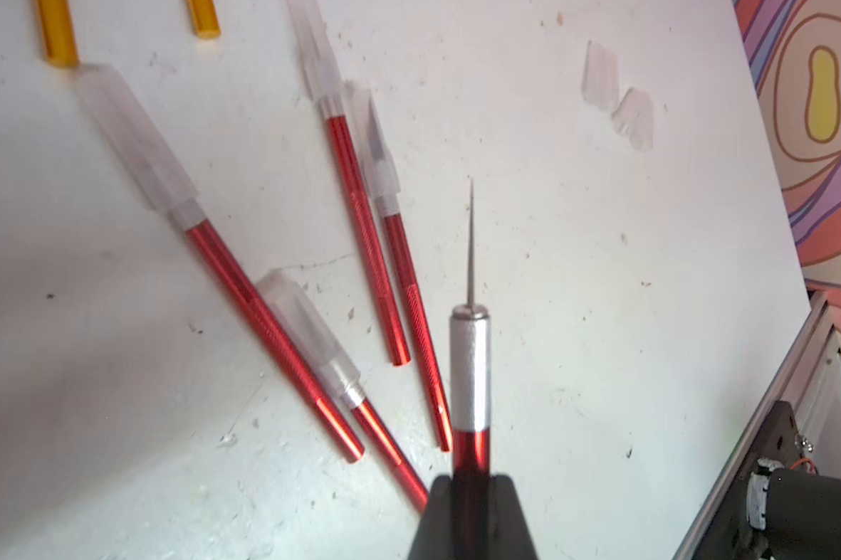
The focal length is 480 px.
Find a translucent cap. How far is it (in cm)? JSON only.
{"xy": [323, 354], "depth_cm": 16.4}
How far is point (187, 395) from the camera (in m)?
0.145
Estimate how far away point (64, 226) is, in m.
0.132
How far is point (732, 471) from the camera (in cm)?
35.7
